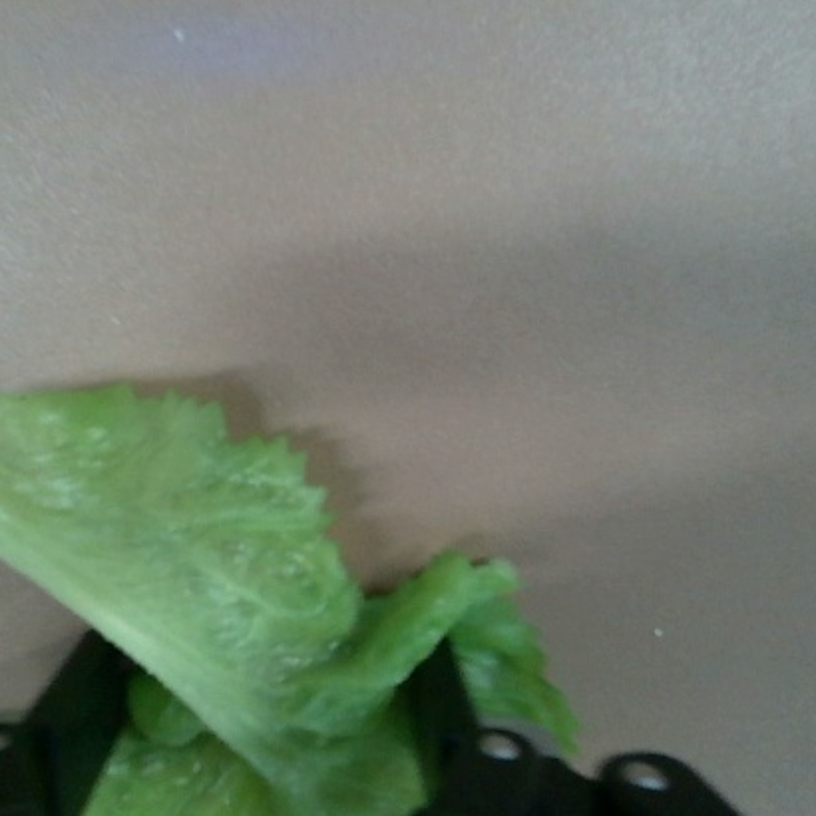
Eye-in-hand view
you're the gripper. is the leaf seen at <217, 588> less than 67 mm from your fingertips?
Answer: Yes.
